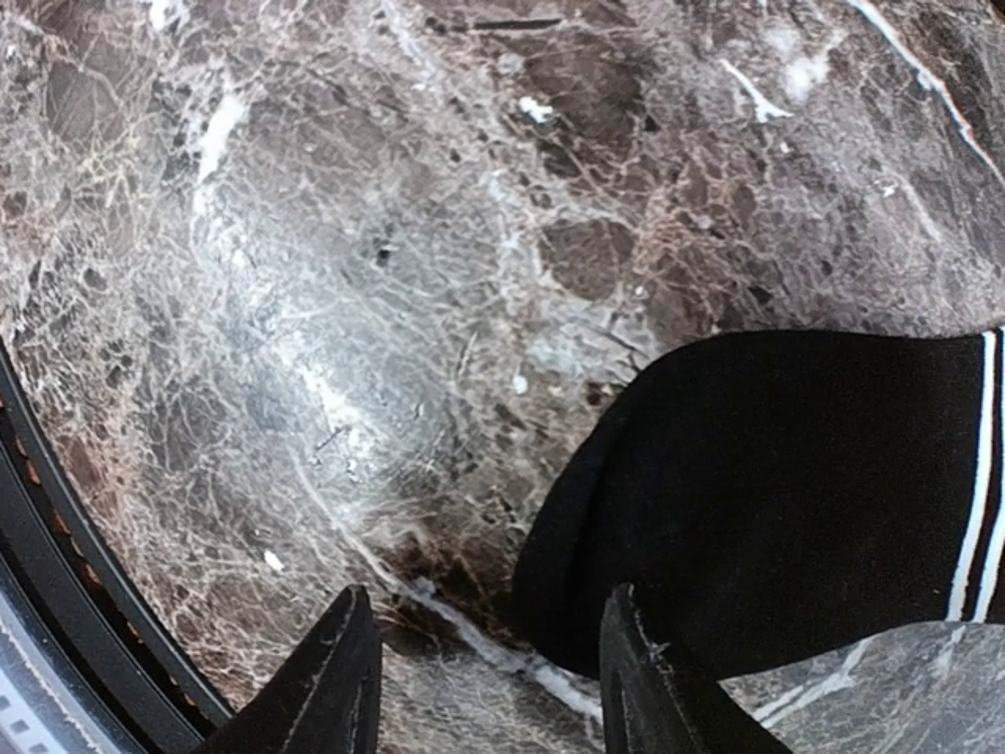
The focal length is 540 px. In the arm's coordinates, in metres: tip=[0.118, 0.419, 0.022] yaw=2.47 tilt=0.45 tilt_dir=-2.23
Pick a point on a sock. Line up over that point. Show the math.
Sock: pixel (790, 490)
Spot straight below the gripper: (490, 627)
Error right in the image: about 0.062 m
Error up in the image: about 0.029 m
Image right, in the arm's axes = (cos(yaw), sin(yaw)) = (cos(2.47), sin(2.47)) = (-0.783, 0.622)
Image up, in the arm's axes = (-sin(yaw), cos(yaw)) = (-0.622, -0.783)
Move = error right * image right + error up * image up = 0.062 * (-0.783, 0.622) + 0.029 * (-0.622, -0.783) = (-0.067, 0.016) m
Target = tip + move = (0.118, 0.419) + (-0.067, 0.016) = (0.051, 0.435) m
Distance to move = sqrt((-0.067)^2 + 0.016^2) = 0.069 m
Lined up before the move (within 0.02 m)? 0.069 >= 0.02, so no
